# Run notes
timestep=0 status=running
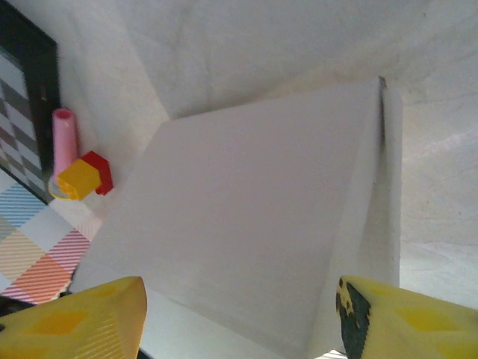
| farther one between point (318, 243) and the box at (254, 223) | box at (254, 223) |
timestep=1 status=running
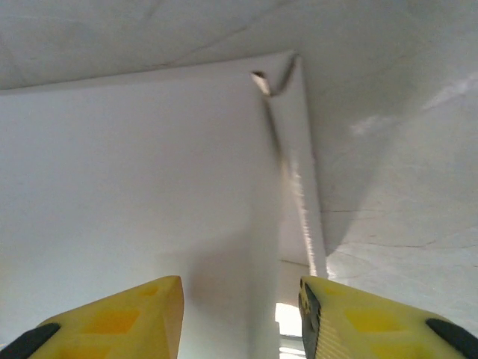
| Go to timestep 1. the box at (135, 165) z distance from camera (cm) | 11.3 |
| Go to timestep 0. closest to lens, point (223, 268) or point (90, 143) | point (223, 268) |
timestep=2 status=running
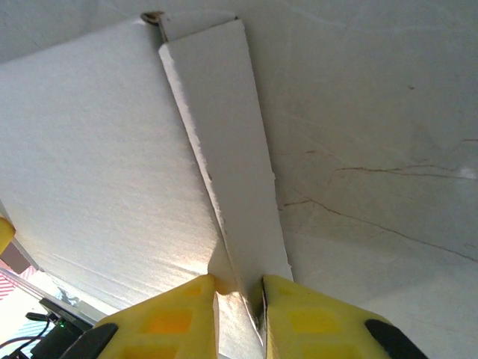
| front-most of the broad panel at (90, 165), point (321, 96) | point (321, 96) |
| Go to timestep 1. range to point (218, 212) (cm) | 9.8 |
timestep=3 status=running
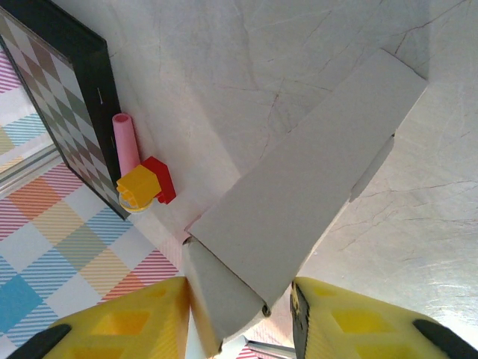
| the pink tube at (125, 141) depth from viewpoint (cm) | 36.9 |
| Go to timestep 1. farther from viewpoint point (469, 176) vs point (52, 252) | point (52, 252) |
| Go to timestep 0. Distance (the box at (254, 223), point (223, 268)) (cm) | 2.4 |
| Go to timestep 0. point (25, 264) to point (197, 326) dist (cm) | 75.0 |
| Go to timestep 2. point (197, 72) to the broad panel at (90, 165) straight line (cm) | 5.5 |
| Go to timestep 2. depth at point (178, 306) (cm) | 7.1 |
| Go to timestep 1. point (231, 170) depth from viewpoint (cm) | 9.8 |
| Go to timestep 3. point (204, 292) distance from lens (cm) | 8.0 |
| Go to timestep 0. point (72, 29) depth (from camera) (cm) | 26.8 |
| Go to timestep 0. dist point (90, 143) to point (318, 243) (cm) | 36.9 |
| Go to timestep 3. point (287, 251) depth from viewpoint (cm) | 8.6 |
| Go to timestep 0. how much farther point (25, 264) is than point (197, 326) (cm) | 55.9 |
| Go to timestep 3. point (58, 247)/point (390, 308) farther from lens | point (58, 247) |
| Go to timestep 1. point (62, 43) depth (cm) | 13.2 |
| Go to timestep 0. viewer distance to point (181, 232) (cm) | 16.4 |
